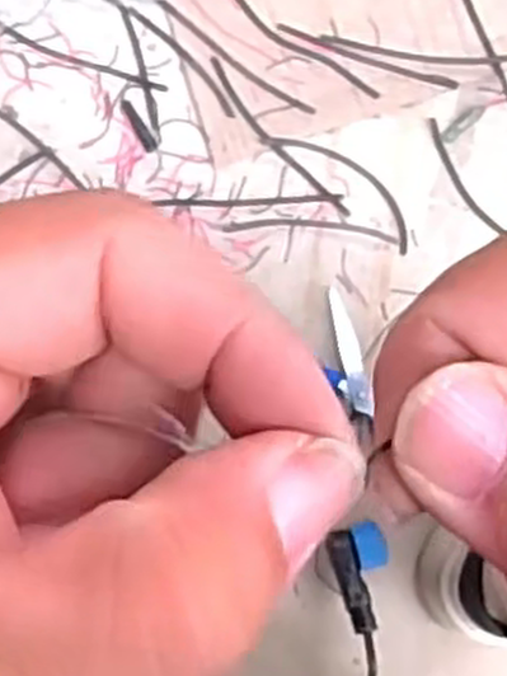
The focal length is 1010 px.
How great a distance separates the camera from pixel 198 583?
0.369 ft

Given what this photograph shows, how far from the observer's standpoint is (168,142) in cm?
68.4

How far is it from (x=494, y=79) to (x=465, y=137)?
0.146 ft

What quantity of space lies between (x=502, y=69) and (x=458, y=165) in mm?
73

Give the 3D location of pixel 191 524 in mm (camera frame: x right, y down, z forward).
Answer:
(-7, 21, 116)

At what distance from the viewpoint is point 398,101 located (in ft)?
2.330

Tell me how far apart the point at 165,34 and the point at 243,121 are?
0.259 ft

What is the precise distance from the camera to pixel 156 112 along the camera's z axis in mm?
684

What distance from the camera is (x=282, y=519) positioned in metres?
0.125

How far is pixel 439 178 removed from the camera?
717mm

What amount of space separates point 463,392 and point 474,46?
639 millimetres

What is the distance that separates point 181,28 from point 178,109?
0.181ft

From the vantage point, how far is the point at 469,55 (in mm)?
716

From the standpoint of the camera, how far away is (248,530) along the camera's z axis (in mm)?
119

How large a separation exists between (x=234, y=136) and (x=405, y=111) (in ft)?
0.406

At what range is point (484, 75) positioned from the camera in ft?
2.353

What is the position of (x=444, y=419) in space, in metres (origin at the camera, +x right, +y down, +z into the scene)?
(0.023, 0.010, 0.126)

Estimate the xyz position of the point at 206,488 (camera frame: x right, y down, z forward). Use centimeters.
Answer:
(-0.6, 1.8, 11.9)
